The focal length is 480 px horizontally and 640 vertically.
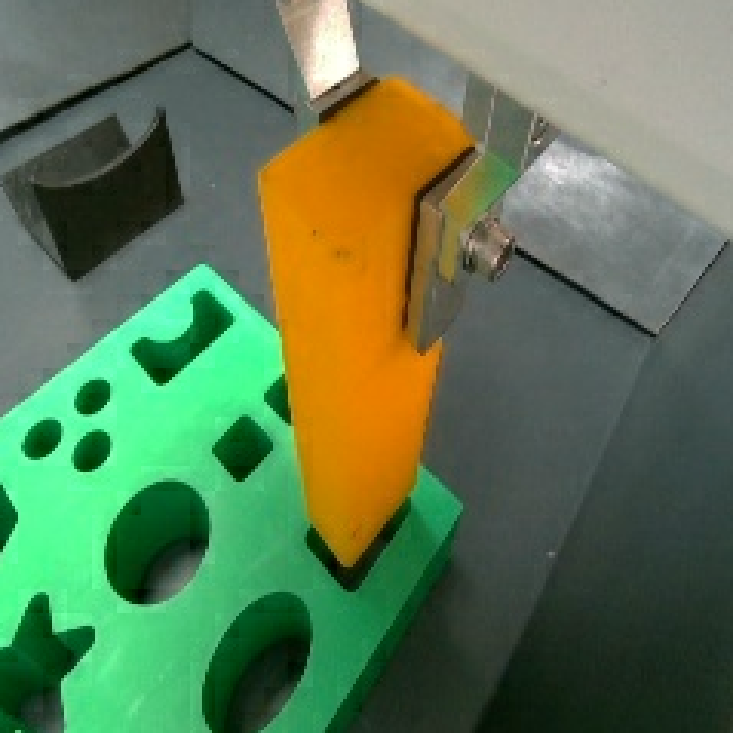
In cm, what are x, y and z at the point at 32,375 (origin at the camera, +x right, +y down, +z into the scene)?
(-25.6, 0.5, 35.8)

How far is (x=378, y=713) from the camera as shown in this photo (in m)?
0.25

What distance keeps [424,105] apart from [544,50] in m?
0.07

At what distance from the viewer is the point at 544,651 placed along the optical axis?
0.24 metres

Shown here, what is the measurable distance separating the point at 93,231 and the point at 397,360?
1.202 feet

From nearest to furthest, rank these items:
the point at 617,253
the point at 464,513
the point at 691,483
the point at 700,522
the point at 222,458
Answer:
the point at 700,522 < the point at 691,483 < the point at 222,458 < the point at 464,513 < the point at 617,253

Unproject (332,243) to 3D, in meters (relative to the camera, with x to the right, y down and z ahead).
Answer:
(-0.008, -0.021, 0.108)

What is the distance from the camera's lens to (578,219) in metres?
0.42

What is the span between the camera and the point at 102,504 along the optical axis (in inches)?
9.88

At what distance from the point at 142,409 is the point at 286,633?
13.0 centimetres

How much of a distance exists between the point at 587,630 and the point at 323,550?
137mm

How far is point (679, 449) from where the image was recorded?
0.803ft

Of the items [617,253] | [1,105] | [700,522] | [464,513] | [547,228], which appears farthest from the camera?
[1,105]

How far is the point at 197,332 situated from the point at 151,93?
37.5 centimetres

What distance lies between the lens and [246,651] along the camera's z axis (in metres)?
0.25

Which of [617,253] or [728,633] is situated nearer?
[728,633]

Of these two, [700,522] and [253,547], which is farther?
[253,547]

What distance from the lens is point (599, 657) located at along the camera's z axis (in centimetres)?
19.8

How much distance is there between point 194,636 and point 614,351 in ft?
1.12

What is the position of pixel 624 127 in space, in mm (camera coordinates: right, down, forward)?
(35, -24, 65)

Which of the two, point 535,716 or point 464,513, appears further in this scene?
point 464,513

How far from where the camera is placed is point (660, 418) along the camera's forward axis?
286 mm

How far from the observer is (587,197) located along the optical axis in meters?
0.42
